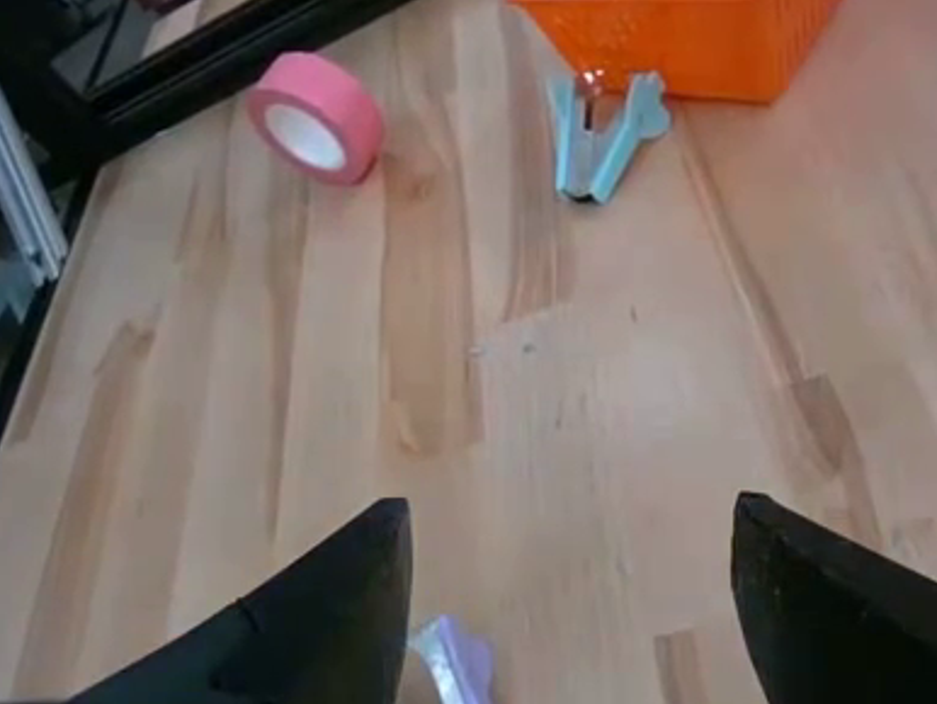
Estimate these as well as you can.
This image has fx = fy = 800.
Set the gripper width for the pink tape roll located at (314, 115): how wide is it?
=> 6.1cm.
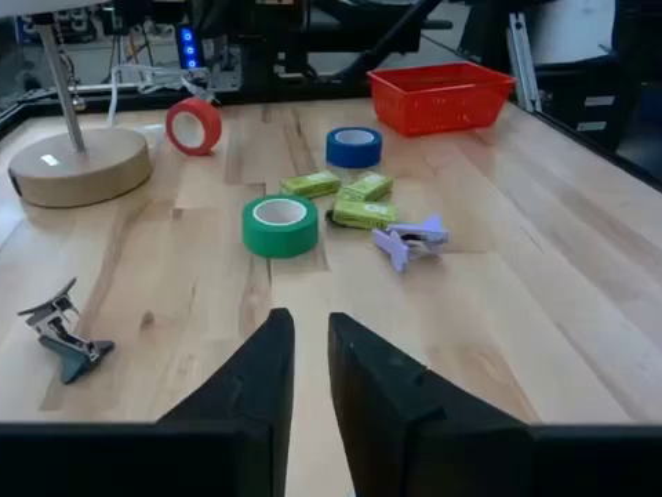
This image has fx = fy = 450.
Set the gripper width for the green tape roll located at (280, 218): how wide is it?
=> 6.6cm.
